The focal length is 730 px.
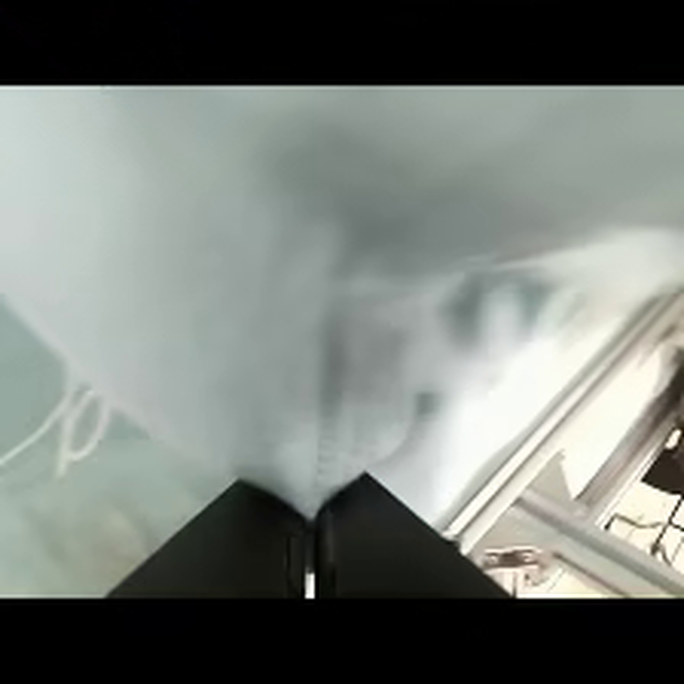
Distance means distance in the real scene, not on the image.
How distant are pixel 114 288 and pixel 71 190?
0.088ft

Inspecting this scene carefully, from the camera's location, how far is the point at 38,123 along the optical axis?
0.477 ft

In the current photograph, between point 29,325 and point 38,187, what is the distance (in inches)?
1.21

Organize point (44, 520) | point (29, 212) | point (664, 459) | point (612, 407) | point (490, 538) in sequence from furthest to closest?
point (664, 459)
point (612, 407)
point (490, 538)
point (44, 520)
point (29, 212)

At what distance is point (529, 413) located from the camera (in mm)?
380

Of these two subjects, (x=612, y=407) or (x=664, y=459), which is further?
(x=664, y=459)

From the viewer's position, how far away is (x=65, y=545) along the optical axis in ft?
0.643

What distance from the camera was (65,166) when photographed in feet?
0.505

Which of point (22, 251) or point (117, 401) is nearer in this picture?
point (22, 251)

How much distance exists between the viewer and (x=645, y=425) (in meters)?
0.543

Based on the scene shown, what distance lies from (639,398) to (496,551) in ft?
0.587

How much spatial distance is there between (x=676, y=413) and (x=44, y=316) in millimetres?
547

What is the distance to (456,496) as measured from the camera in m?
0.356

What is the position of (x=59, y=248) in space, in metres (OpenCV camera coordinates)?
(-0.057, -0.023, 0.160)

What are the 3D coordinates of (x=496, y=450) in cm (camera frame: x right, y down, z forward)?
(8.9, 4.8, 36.7)

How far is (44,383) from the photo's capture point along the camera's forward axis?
6.72 inches

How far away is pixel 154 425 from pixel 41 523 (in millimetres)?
38

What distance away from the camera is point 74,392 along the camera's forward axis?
17.8 cm

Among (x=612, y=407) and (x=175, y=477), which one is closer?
(x=175, y=477)

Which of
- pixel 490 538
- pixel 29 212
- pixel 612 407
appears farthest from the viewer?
pixel 612 407

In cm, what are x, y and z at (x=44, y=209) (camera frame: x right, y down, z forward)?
(-5.8, -3.0, 15.4)

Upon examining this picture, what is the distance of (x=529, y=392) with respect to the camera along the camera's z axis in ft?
1.211

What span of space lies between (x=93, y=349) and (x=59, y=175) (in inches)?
1.71
